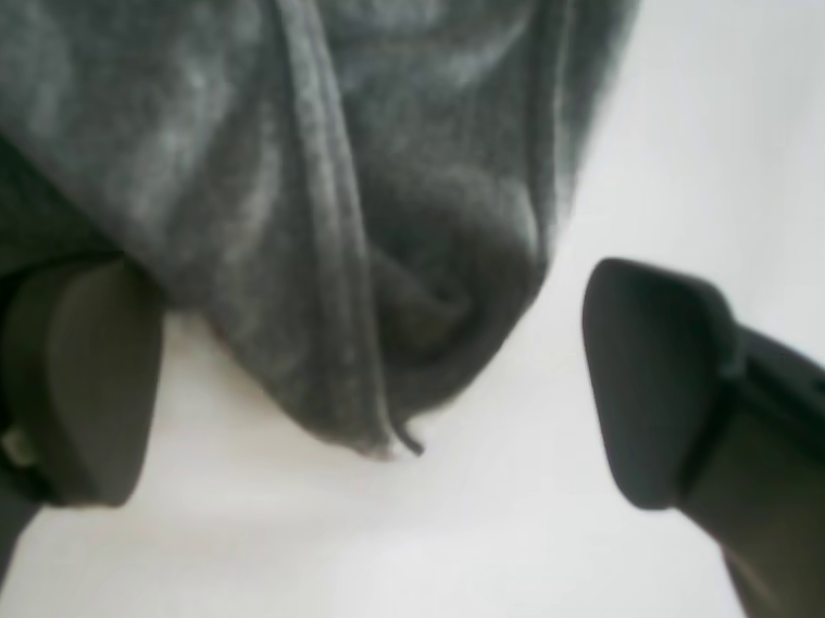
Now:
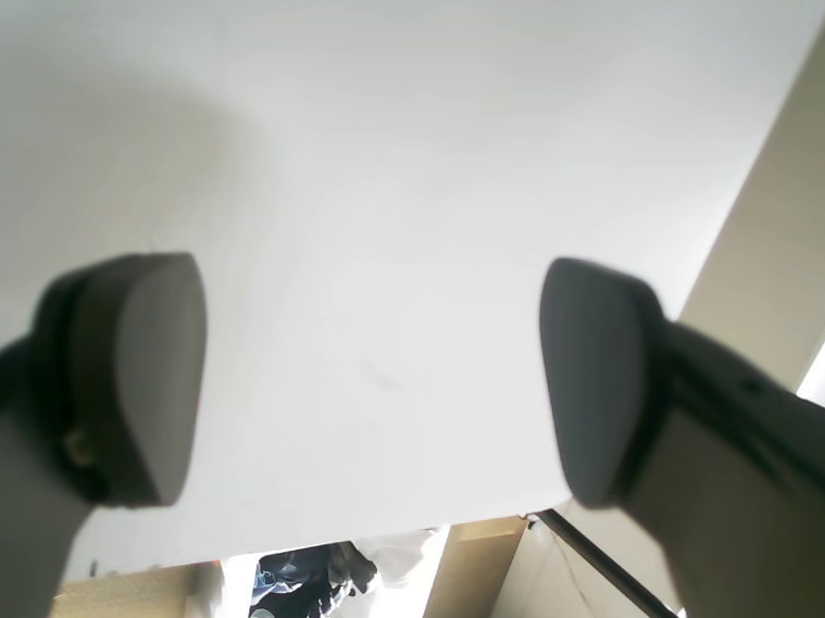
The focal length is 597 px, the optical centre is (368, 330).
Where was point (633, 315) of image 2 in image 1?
on the gripper
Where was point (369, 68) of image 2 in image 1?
out of view
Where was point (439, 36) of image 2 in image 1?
out of view
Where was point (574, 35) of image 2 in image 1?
out of view
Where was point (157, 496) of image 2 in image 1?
on the gripper
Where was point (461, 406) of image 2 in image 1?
out of view
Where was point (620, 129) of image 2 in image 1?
out of view
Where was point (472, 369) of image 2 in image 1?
out of view
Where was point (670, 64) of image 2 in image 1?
out of view
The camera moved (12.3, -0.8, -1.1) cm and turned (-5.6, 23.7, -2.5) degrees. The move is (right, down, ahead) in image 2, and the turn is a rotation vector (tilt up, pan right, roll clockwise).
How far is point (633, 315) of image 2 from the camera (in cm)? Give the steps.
Same point in image 1: it moves with the camera, so can't triangulate
Estimated depth ≈ 8.5 cm
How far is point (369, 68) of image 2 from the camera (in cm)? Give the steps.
Same point in image 1: out of view, so can't triangulate
Estimated depth ≈ 18.4 cm
